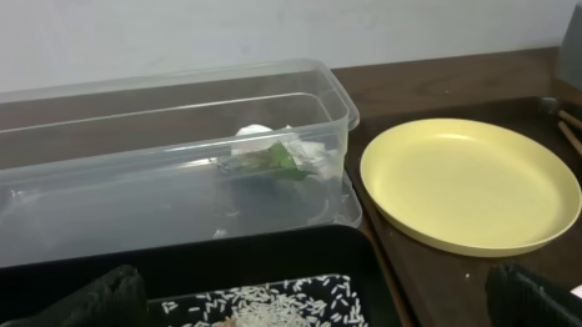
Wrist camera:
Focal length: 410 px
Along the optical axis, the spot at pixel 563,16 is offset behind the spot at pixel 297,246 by 32 centimetres.
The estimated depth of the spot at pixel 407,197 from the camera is 35 centimetres.
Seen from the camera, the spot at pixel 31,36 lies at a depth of 53 centimetres.
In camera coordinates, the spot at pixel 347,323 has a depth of 26 centimetres.
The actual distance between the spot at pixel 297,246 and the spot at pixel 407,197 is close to 12 centimetres.
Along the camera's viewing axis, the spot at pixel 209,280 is 29 centimetres out.
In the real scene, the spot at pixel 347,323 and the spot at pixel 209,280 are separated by 10 centimetres, point to point.
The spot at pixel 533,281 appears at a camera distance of 8 centimetres.
